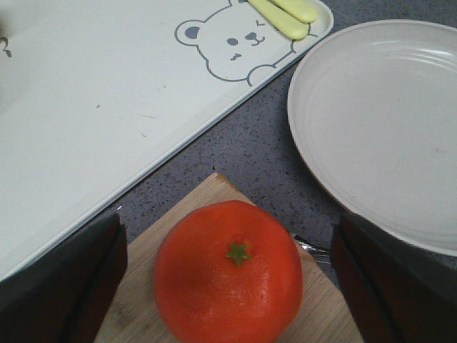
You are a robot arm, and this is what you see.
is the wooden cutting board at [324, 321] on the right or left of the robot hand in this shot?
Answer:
right
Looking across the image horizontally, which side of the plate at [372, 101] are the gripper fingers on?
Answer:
left
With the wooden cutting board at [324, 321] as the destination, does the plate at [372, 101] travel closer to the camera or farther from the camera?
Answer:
closer
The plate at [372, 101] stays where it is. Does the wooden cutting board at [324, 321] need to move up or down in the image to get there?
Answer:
up
